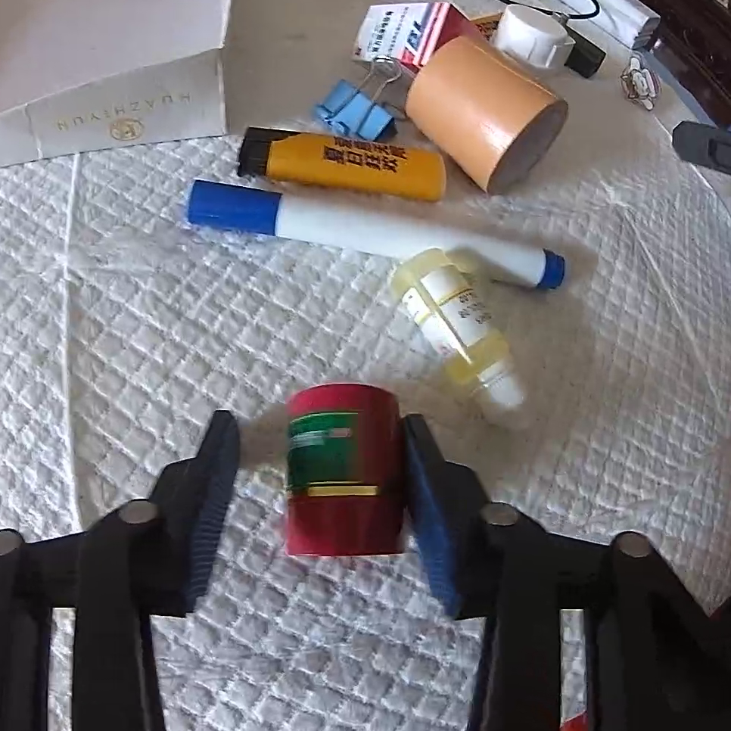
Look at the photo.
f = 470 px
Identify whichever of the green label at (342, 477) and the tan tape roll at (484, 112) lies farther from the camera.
tan tape roll
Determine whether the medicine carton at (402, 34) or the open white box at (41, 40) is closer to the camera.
medicine carton
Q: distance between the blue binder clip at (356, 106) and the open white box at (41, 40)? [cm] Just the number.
18.6
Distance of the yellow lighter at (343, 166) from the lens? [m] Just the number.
0.147
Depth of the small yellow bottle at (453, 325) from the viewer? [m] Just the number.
0.126
